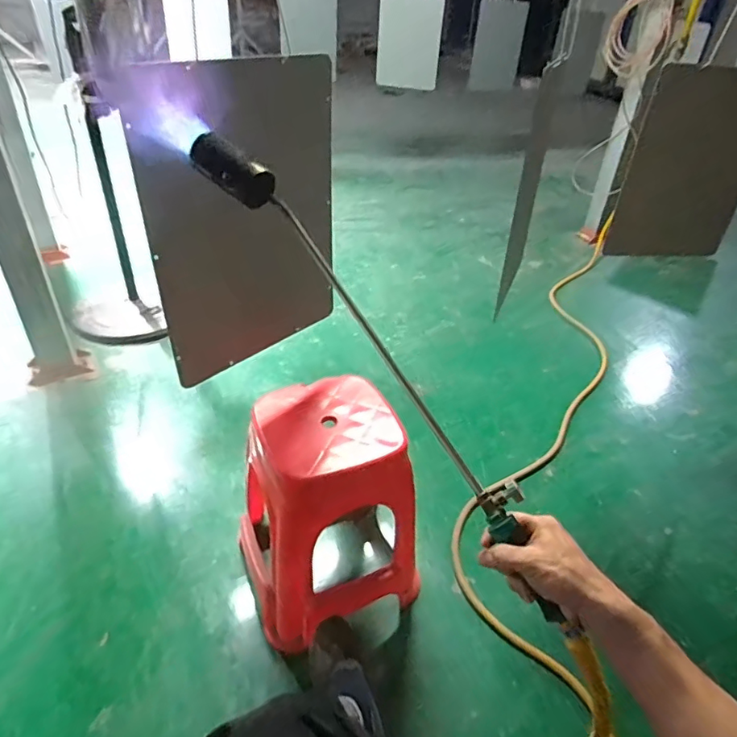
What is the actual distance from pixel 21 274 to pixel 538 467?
1.616m

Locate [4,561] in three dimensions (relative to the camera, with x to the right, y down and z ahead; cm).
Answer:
(-85.8, 45.5, 129.1)

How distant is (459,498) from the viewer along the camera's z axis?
1.500 m

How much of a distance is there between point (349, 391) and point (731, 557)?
110.0cm

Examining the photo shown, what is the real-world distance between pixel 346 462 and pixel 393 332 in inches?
47.41

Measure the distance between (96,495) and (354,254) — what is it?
5.104ft

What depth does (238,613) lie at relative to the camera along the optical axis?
1195 mm

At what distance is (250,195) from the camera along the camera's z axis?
0.655 m

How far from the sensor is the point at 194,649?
1.138 metres

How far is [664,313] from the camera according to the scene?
2279mm

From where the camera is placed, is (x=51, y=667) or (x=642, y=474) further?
(x=642, y=474)

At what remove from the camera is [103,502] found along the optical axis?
4.737 ft

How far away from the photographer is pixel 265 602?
3.693ft

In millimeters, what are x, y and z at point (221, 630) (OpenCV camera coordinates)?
(-318, 571, 1169)

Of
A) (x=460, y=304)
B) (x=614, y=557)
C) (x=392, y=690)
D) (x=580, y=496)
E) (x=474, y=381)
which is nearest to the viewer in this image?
(x=392, y=690)

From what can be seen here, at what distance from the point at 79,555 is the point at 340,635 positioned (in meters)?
0.732

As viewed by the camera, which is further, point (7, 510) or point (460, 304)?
point (460, 304)

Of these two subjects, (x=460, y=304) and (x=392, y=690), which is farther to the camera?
(x=460, y=304)

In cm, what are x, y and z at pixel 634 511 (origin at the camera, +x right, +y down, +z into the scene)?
(74.5, 39.9, 144.2)

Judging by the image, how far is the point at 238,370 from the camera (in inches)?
75.69

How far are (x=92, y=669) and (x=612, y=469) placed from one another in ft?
4.554

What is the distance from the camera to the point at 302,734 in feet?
1.598

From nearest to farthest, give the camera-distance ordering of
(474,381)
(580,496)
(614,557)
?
(614,557) < (580,496) < (474,381)
